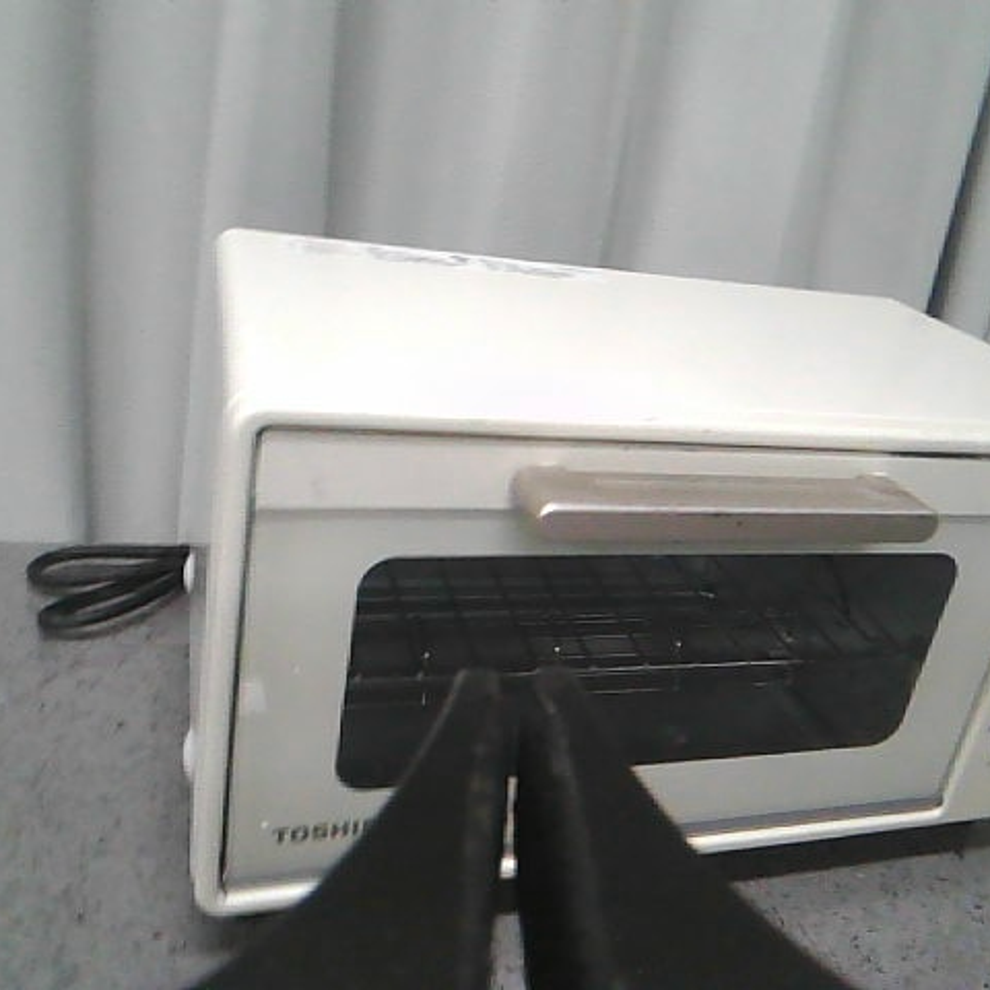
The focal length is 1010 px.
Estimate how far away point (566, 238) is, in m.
0.588
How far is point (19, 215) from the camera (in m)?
0.510
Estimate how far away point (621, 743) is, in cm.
37.1
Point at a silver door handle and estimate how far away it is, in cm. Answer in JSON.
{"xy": [572, 506], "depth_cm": 28.7}
